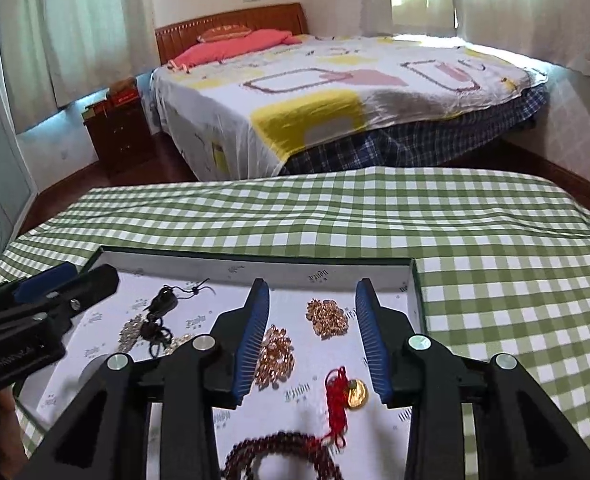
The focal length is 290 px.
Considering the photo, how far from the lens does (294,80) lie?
0.62 metres

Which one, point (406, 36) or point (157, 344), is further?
point (406, 36)

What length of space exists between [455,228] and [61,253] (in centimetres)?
53.6

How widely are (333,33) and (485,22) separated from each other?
1.42 metres

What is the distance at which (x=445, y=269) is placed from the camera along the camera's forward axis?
0.771 ft

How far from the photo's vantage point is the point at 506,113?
79.9cm

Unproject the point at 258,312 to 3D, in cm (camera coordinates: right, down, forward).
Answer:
(-1.3, 2.7, 10.4)

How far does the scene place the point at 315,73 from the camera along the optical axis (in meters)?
0.67

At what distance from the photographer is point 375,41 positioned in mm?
1371

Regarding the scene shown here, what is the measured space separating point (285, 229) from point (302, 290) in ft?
0.25

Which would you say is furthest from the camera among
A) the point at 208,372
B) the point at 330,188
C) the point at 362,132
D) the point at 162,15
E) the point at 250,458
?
the point at 162,15

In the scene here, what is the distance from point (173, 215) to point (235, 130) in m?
0.21

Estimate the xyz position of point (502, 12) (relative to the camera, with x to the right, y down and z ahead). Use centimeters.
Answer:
(96.5, -104.8, 79.2)

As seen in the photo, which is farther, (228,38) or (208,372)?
(228,38)

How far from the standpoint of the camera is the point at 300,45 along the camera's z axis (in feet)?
5.31

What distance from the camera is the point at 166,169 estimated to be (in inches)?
67.48

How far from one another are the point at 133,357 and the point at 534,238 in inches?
16.05

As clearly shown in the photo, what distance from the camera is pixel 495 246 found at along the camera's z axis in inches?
9.33

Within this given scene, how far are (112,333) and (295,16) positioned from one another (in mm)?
2875

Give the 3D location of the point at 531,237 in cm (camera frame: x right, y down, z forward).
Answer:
(24.9, 0.3, 23.7)

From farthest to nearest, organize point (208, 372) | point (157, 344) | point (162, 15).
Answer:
1. point (162, 15)
2. point (157, 344)
3. point (208, 372)

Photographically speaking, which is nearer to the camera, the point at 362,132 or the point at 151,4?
the point at 362,132

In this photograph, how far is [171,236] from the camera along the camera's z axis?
0.34 metres
